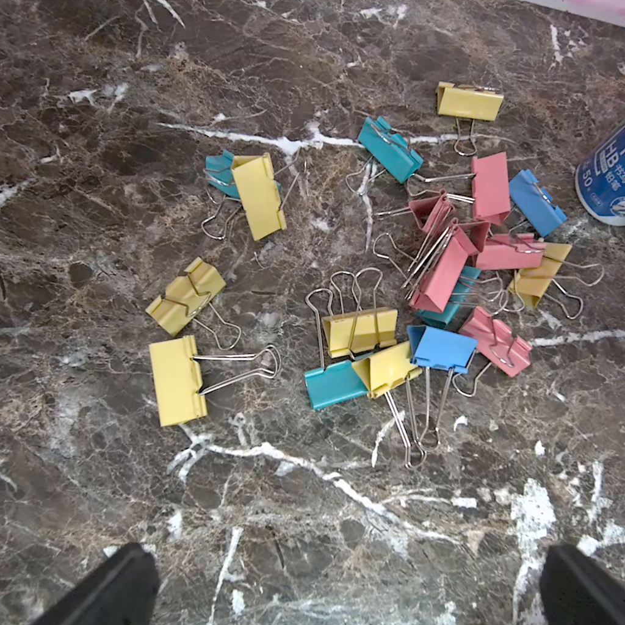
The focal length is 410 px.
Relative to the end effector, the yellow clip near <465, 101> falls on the right.
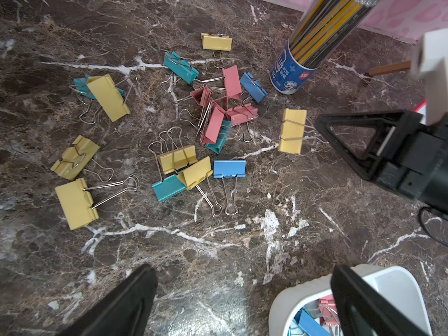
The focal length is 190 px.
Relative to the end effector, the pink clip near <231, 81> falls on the left.
